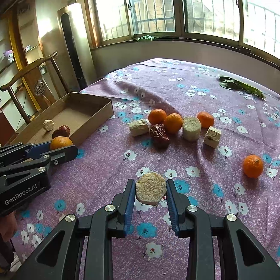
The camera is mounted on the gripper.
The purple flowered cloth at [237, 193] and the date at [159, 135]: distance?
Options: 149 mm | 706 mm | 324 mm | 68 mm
149 mm
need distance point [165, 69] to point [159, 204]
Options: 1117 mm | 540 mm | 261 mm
540 mm
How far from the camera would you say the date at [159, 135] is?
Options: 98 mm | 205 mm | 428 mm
205 mm
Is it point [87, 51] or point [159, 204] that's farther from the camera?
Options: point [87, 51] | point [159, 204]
point [87, 51]
